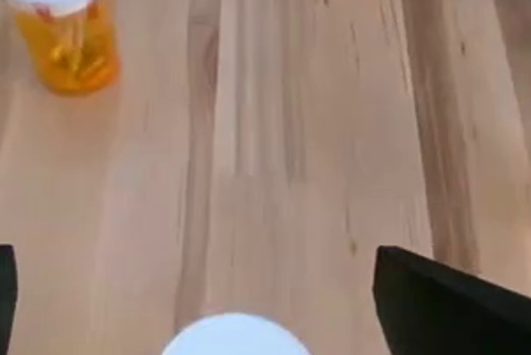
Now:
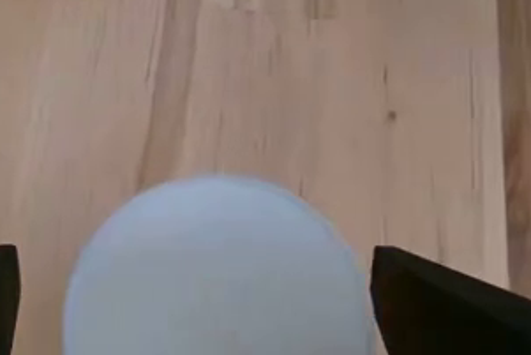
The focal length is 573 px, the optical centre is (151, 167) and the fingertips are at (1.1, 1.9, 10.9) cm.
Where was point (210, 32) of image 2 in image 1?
[220, 194]
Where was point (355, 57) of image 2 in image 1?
[325, 208]
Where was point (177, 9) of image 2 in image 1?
[195, 178]
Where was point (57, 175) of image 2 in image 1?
[120, 300]
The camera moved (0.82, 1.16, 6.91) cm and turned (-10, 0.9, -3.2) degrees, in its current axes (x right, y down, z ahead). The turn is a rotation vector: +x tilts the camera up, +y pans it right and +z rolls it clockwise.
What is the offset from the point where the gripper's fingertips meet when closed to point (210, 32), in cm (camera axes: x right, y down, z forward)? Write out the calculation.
In image 1: (220, 194)
Lens distortion: small
Without the rotation = (220, 194) rotated by (10, -0.9, 3.2) degrees = (212, 97)
Parallax in y = 97 - 32 = 65 px
Pixels from centre = 97 - 167 = -70 px
Depth = (focal length * move down - pixels from centre * move ahead) / parallax = (573 * 1.16 - (-70) * 6.91) / 65 = (664.68 - (-483.7)) / 65 = 1148.38 / 65 = 17.7 cm
Right of the camera = (x - centre x) * depth / focal length = (210 - 151) * 17.7 / 573 = 1.8 cm
Down from the camera = (y - centre y) * depth / focal length = (32 - 167) * 17.7 / 573 = -4.2 cm
From the fingertips = (right, down, depth) - fingertips = (1.8, -4.2, 17.7) - (1.1, 1.9, 10.9) = (0.7, -6.1, 6.8) cm
If I closed now, would that point be between the fingertips? no
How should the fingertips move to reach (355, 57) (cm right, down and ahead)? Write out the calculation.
In image 1: (325, 208)
Lens distortion: small
Without the rotation = (325, 208) rotated by (10, -0.9, 3.2) degrees = (316, 117)
Parallax in y = 117 - 57 = 60 px
Pixels from centre = 117 - 167 = -50 px
Depth = (focal length * move down - pixels from centre * move ahead) / parallax = (573 * 1.16 - (-50) * 6.91) / 60 = (664.68 - (-345.5)) / 60 = 1010.18 / 60 = 16.8 cm
Right of the camera = (x - centre x) * depth / focal length = (355 - 151) * 16.8 / 573 = 6.0 cm
Down from the camera = (y - centre y) * depth / focal length = (57 - 167) * 16.8 / 573 = -3.2 cm
From the fingertips = (right, down, depth) - fingertips = (6.0, -3.2, 16.8) - (1.1, 1.9, 10.9) = (4.9, -5.1, 5.9) cm
If I closed now, would that point be between the fingertips? no
